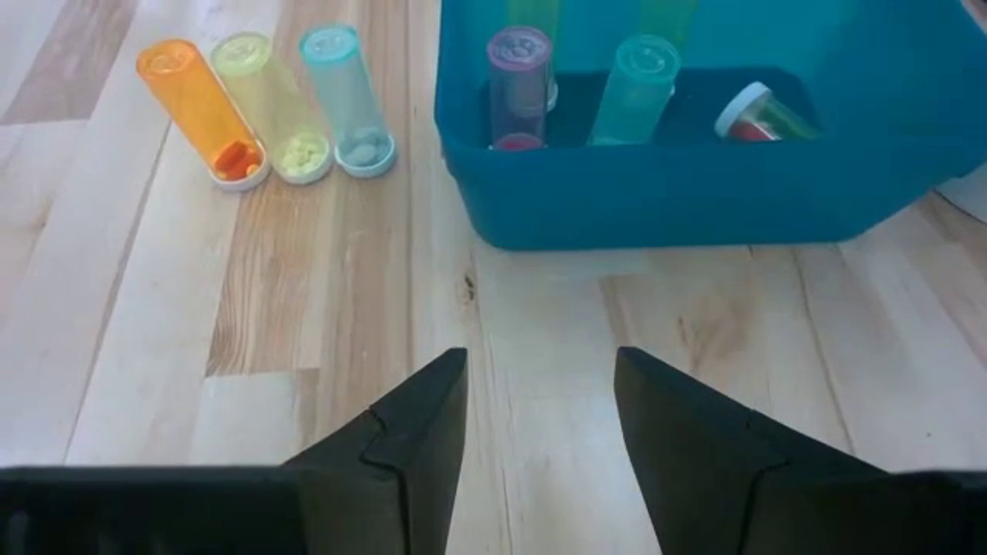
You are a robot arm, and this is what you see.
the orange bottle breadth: 2 cm
